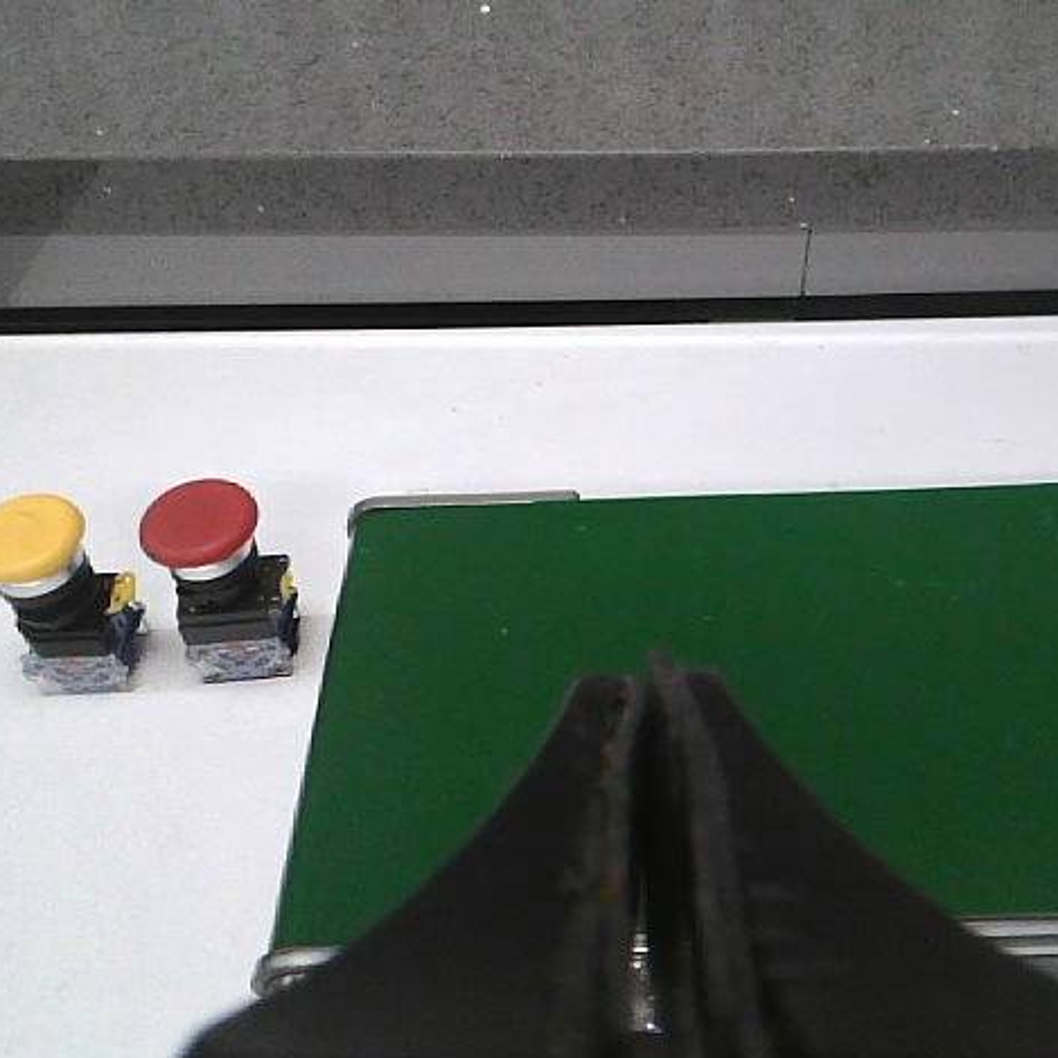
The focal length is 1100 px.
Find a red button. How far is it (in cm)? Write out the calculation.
Location: (197, 524)
Edge pixels: (140, 523), (256, 523)
Apparent size = 256 - 140 = 116 px
Actual size ≈ 3.8 cm
Depth = focal length × actual size / apparent size = 1100 × 3.8 / 116 = 36.0 cm
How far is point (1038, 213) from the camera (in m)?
0.517
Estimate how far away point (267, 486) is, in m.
0.485
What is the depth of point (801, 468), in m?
0.489
